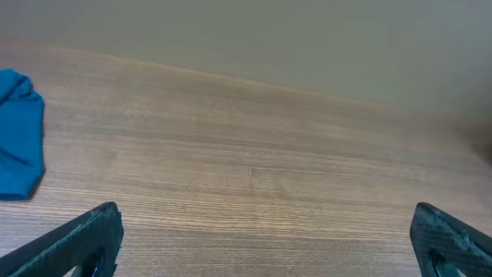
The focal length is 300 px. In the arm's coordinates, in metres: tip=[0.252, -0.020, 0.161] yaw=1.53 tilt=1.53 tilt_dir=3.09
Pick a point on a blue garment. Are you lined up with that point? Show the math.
Blue garment: at (6, 133)
Going straight down, the gripper lands: below the picture
Error right in the picture ≈ -0.247 m
Error up in the picture ≈ 0.200 m
Picture right, in the arm's axes = (cos(yaw), sin(yaw)) = (cos(1.53), sin(1.53)) = (0.041, 0.999)
Picture up, in the arm's axes = (-sin(yaw), cos(yaw)) = (-0.999, 0.041)
Move = error right × picture right + error up × picture up = -0.247 × (0.041, 0.999) + 0.200 × (-0.999, 0.041) = (-0.210, -0.239) m
Target = tip + move = (0.252, -0.020) + (-0.210, -0.239) = (0.042, -0.259) m
Length of the move = √((-0.210)² + (-0.239)²) = 0.318 m
Lined up (within 0.02 m)? 0.318 ≥ 0.02, so no
